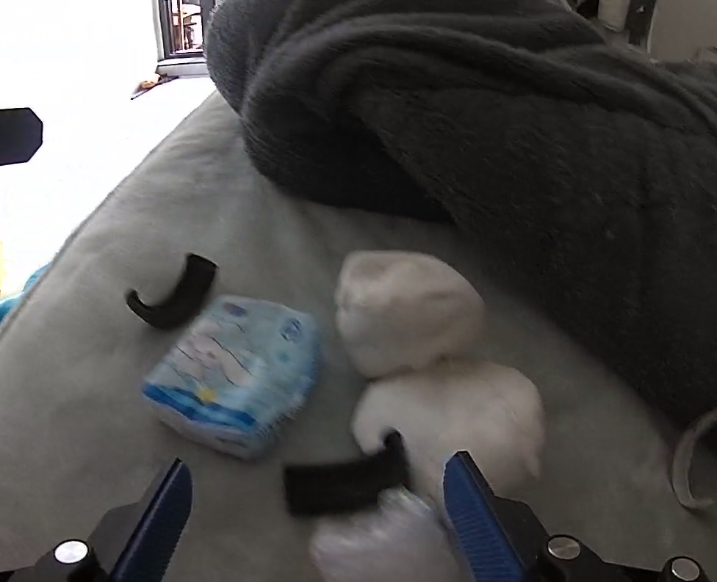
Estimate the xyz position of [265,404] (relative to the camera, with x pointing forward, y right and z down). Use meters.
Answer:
(0.177, -0.038, 0.046)

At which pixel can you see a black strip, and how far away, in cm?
(341,486), 15.0 cm

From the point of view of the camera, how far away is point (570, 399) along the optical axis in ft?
0.729

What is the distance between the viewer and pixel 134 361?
196 millimetres

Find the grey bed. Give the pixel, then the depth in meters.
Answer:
[38,508], 0.131 meters

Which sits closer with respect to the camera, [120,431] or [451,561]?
[451,561]

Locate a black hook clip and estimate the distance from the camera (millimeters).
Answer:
(189, 299), 223 millimeters

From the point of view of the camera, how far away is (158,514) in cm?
7.9

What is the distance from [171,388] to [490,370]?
5.18 inches

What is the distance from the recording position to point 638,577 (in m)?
0.064

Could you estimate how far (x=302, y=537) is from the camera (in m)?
0.146

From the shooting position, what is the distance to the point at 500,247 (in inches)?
9.83

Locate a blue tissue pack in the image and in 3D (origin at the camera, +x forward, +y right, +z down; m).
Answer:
[237, 385], at (0.182, -0.051, 0.039)

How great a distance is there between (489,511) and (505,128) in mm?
201

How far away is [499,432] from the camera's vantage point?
0.483ft

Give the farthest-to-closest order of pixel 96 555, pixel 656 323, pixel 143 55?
pixel 143 55 → pixel 656 323 → pixel 96 555

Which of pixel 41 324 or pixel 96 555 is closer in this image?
pixel 96 555

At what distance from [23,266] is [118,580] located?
114.0 centimetres

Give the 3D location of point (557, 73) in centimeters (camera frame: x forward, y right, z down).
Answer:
(22.6, 11.8, -13.1)

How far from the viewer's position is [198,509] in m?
0.147

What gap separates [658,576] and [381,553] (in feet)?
0.234
